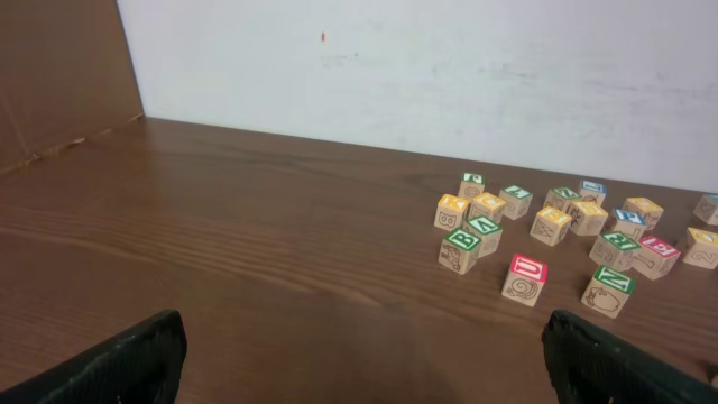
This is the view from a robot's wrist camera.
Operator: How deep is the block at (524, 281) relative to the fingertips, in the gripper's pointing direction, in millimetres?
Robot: about 189 millimeters
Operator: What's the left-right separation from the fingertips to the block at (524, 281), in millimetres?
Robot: 145 millimeters to the right
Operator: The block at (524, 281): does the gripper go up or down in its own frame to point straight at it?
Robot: down
